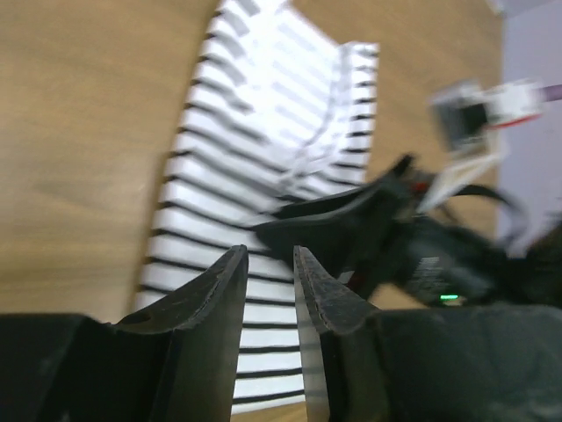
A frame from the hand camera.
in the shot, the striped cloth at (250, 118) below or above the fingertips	above
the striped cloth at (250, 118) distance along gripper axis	0.16 m
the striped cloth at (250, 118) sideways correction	0.02 m left
